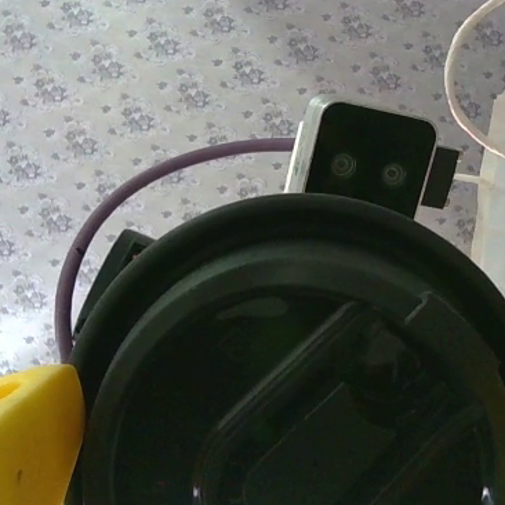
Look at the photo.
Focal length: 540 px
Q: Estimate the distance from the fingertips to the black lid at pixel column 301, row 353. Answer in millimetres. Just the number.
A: 11
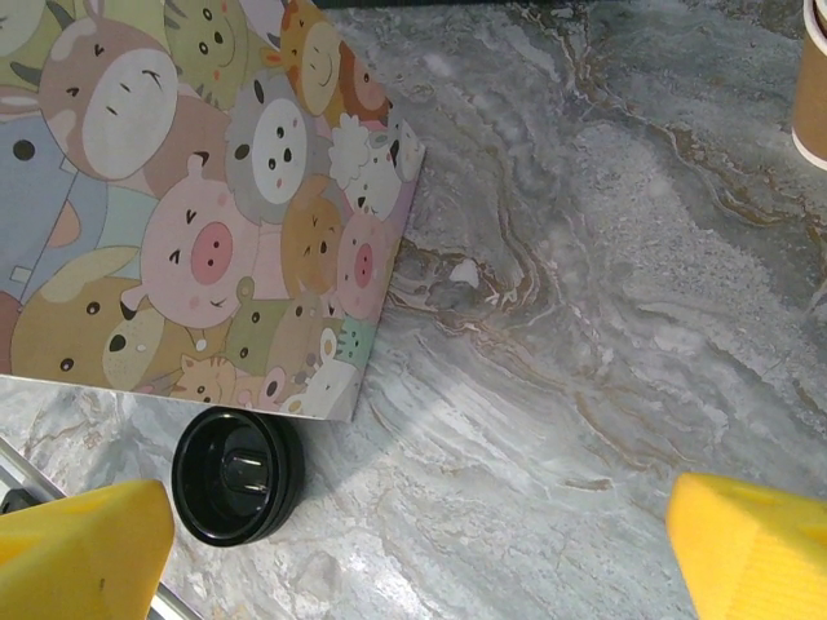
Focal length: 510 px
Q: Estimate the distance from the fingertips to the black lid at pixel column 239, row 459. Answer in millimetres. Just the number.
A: 284
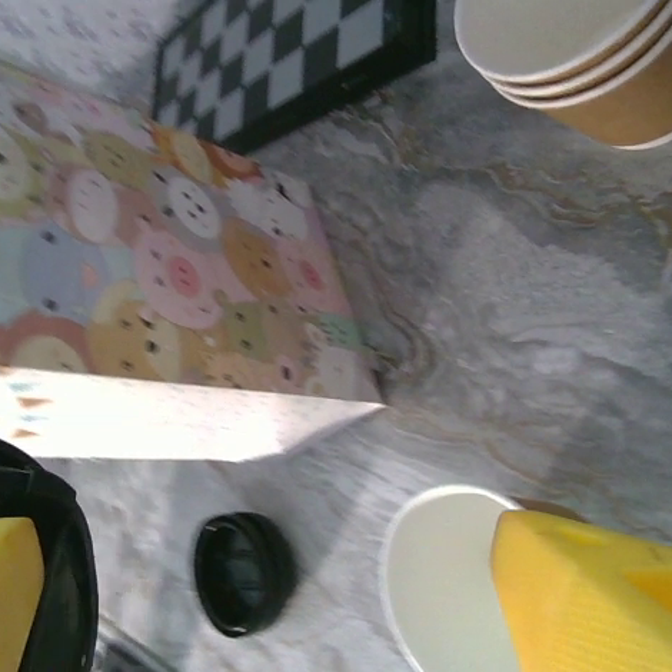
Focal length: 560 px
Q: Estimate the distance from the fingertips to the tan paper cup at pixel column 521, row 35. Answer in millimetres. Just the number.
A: 230
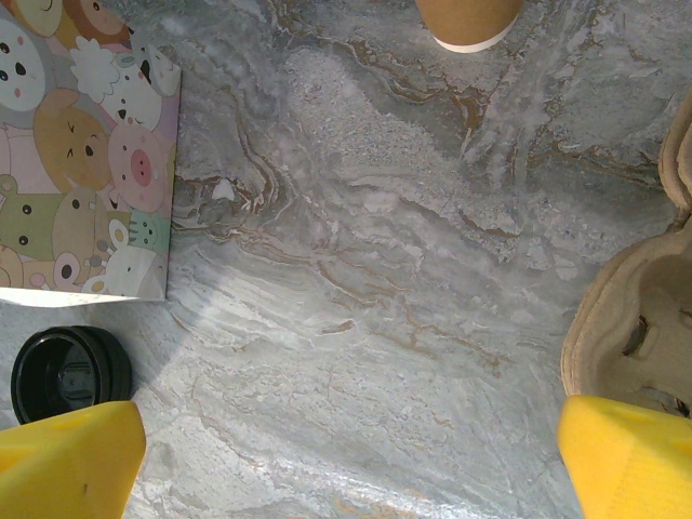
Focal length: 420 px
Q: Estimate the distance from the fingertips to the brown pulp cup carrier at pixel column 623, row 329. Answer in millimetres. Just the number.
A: 155
